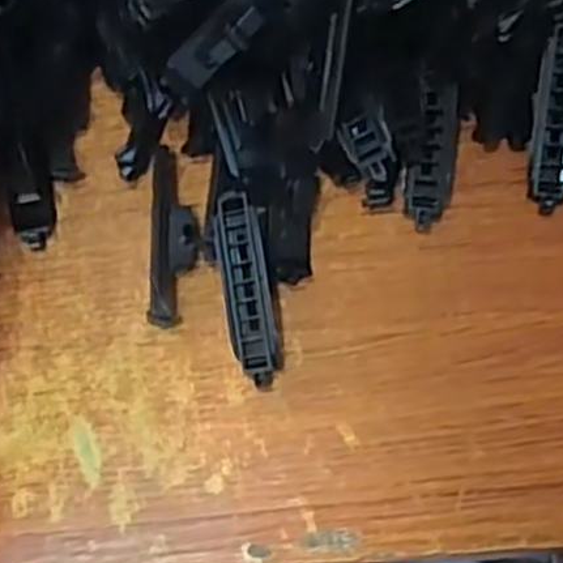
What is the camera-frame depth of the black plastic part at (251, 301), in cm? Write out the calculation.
Edges: (230, 190), (264, 388)
Physical size across the line of sight ≈ 8.3 cm
Size in the image = sqrt((264 - 230)^2 + (388 - 190)^2) = 201 px
Focal length ≈ 890 px
Distance = focal length * physical size / size in the image = 890 * 8.3 / 201 = 36.8 cm
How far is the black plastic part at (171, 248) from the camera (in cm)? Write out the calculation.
Edges: (169, 149), (165, 329)
Physical size across the line of sight ≈ 7.8 cm
Size in the image = sqrt((169 - 165)^2 + (329 - 149)^2) = 180 px
Distance = focal length * physical size / size in the image = 890 * 7.8 / 180 = 38.6 cm
